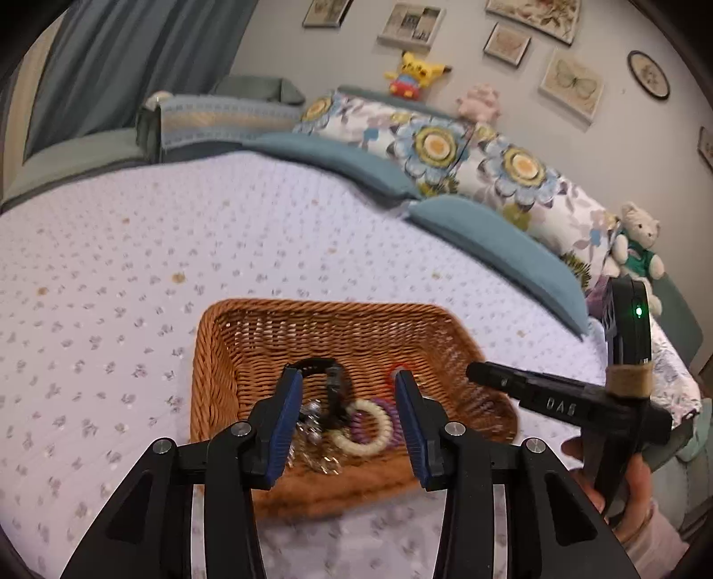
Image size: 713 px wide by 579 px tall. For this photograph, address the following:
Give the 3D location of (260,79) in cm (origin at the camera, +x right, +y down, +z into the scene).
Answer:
(-58.4, -145.2, 125.2)

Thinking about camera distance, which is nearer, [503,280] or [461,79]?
[503,280]

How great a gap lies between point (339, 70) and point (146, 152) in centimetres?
109.8

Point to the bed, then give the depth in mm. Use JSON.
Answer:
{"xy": [133, 249], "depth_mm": 321}

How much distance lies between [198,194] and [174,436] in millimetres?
547

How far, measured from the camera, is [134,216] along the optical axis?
0.384 m

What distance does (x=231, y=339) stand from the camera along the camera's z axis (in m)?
0.246

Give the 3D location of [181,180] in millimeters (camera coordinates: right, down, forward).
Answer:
(-450, -329, 572)

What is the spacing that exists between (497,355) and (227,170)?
84.5 cm

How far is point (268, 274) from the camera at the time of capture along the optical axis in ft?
1.262

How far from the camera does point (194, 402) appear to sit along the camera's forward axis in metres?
0.157

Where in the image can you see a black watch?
(321, 369)

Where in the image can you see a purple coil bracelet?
(387, 405)

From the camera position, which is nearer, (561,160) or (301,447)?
(301,447)

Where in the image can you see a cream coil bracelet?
(363, 430)

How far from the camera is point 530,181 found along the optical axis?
0.712 meters

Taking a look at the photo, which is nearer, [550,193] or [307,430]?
[307,430]

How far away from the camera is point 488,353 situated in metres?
0.416

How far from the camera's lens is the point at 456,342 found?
0.314 meters

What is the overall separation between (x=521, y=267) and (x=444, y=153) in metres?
0.509

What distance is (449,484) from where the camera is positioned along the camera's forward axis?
65 mm

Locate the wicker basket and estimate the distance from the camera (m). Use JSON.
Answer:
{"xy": [231, 338], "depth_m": 0.245}
